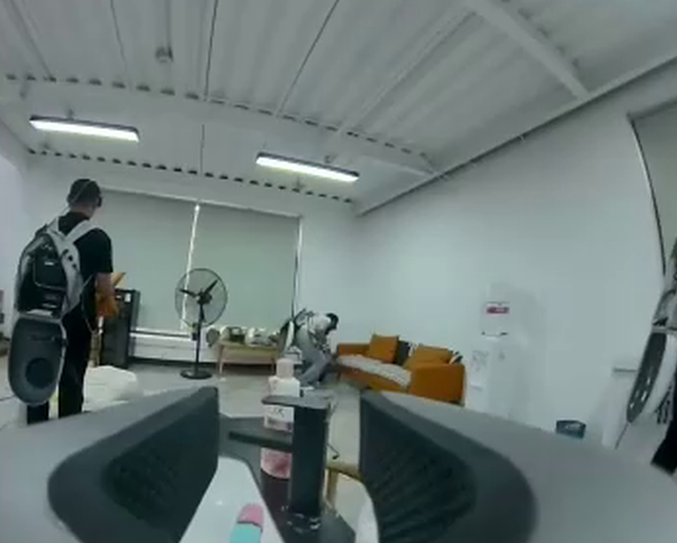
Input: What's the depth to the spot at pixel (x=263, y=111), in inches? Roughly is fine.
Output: approximately 98 in
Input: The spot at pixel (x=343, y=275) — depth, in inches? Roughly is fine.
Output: approximately 190 in
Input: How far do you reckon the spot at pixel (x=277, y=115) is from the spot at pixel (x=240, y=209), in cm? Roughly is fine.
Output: approximately 205 cm
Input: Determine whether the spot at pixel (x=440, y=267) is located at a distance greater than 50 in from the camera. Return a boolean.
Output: true
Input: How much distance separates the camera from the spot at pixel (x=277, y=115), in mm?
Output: approximately 2523 mm
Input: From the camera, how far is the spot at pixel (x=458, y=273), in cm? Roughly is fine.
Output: approximately 310 cm
